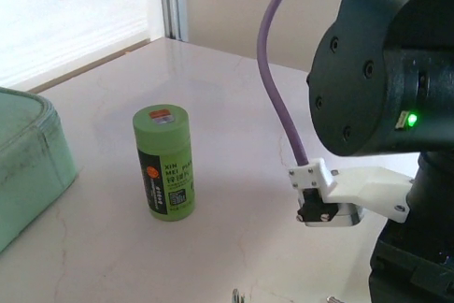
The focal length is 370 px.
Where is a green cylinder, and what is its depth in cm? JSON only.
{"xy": [162, 132], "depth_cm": 31.1}
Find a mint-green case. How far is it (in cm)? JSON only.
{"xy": [2, 164], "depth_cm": 32.0}
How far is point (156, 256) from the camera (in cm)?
34.2
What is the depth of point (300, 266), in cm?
33.4
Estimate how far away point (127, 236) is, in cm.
36.1
